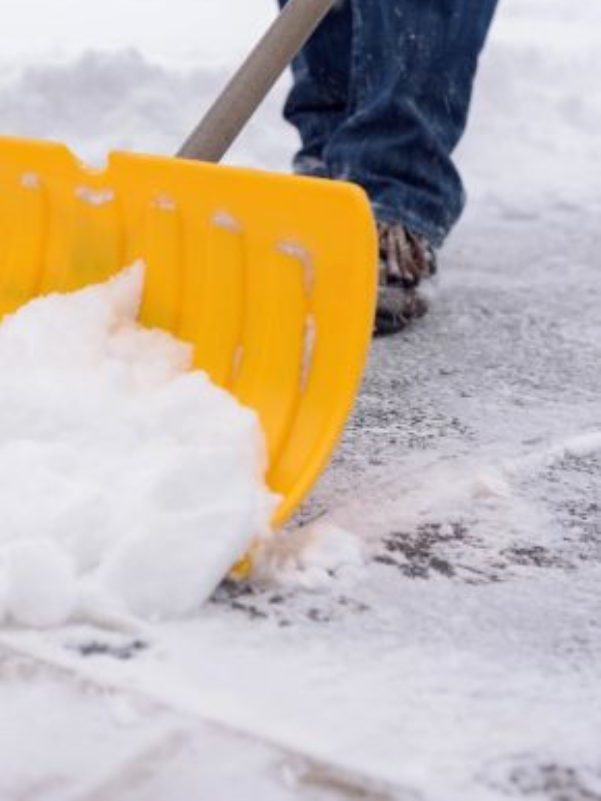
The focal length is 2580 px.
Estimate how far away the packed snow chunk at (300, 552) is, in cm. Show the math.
Endpoints: (252, 556), (364, 556)
Actual size ≈ 11.2 cm
Apparent size = 364 - 252 = 112 px
Depth = focal length * actual size / apparent size = 2580 * 11.2 / 112 = 258.0 cm
